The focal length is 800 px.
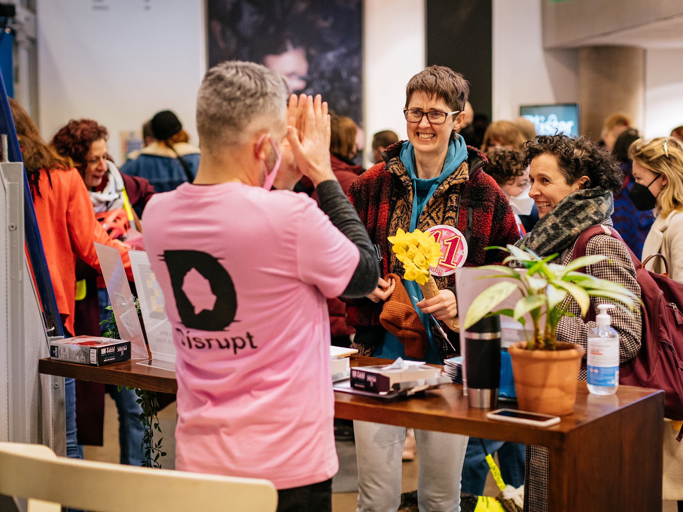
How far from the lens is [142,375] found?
7.15ft

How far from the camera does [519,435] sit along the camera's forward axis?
1.63 m

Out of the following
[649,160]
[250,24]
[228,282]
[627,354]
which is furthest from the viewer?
[250,24]

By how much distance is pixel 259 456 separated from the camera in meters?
1.49

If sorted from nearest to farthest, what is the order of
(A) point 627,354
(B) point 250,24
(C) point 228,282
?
(C) point 228,282 → (A) point 627,354 → (B) point 250,24

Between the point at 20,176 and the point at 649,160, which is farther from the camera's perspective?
the point at 649,160

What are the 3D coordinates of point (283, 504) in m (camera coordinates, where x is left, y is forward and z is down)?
(0.11, 1.52, 0.47)

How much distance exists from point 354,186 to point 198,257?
116 centimetres

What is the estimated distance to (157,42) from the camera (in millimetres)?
7707

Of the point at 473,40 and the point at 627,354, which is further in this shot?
the point at 473,40

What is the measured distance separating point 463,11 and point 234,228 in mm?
7297

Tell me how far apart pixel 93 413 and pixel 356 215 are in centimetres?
256

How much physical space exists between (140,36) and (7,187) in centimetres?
591

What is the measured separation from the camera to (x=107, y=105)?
773cm

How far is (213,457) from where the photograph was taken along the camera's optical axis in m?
1.52

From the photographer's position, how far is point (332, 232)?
146cm

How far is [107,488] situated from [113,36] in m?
6.99

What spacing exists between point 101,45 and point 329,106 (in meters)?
2.24

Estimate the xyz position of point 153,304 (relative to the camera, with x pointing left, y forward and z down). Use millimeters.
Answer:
(541, 2331, 140)

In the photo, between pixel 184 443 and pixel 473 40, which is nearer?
pixel 184 443

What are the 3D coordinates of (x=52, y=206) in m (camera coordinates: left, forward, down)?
(1.19, 3.36, -0.20)

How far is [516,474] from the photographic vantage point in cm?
364

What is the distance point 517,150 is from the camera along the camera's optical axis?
153 inches
